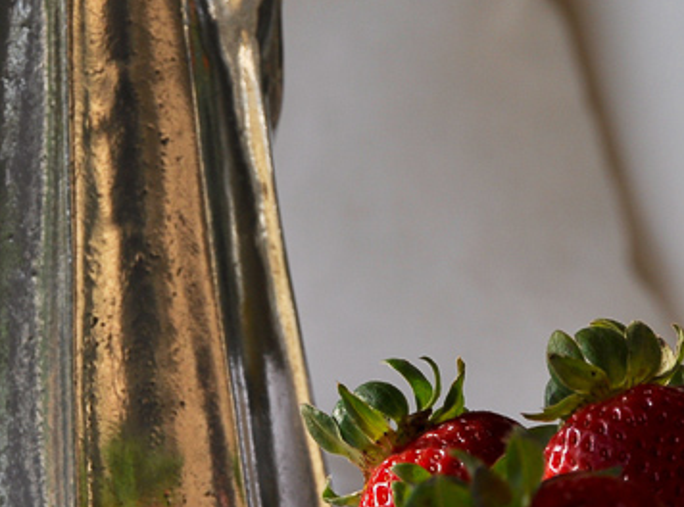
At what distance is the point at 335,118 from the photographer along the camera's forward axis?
87 cm

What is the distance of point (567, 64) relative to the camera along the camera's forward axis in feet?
3.04

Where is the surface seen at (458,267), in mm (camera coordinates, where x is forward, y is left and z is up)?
(844, -61, -8)

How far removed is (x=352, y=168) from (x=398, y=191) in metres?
0.03

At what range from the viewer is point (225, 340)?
1.32 ft

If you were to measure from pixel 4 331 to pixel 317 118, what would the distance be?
494mm

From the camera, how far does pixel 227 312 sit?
1.32 ft

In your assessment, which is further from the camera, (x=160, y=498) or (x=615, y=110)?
(x=615, y=110)

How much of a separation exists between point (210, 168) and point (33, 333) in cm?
6

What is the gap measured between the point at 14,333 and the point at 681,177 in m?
0.61

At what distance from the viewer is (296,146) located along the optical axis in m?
0.86

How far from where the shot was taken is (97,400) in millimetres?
381

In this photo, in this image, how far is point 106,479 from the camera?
379 mm

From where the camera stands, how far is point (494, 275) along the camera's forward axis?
33.3 inches

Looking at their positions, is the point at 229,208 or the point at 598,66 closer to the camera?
the point at 229,208

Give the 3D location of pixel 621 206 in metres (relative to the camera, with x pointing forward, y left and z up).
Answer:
(0.96, -0.16, 0.03)

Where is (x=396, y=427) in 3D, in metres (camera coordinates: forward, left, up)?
(0.36, -0.01, -0.04)

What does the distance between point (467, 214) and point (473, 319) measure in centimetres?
6

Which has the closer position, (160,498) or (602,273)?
(160,498)

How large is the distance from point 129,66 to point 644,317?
0.52 metres

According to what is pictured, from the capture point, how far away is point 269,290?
42 centimetres
